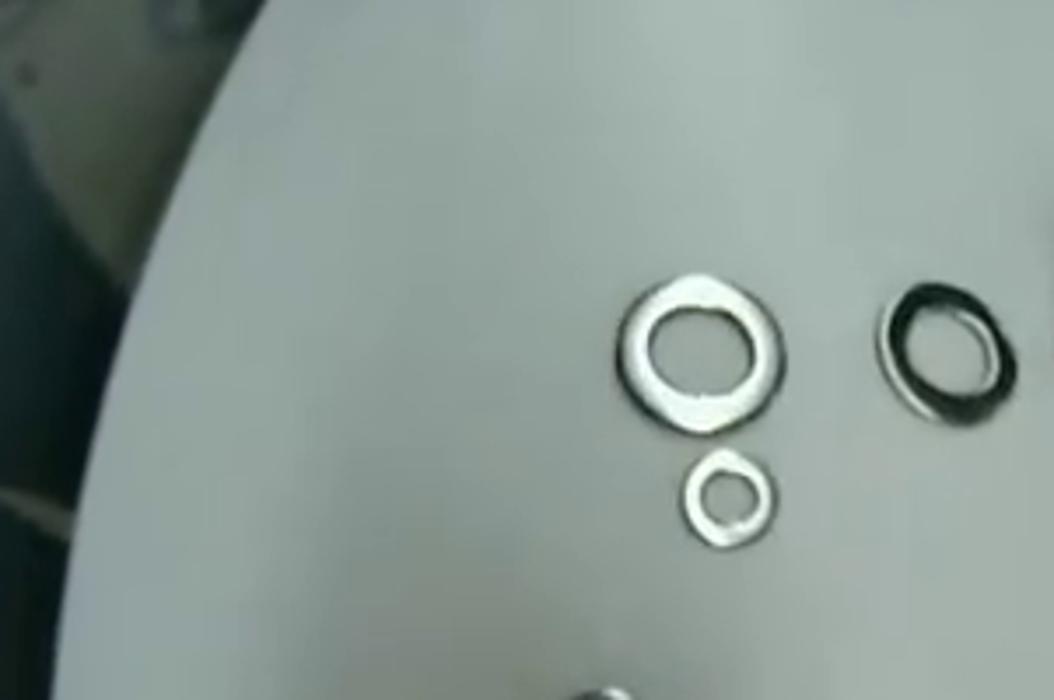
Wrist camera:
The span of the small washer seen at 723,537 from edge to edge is 0.018m.
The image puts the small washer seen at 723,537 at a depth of 0.139m.
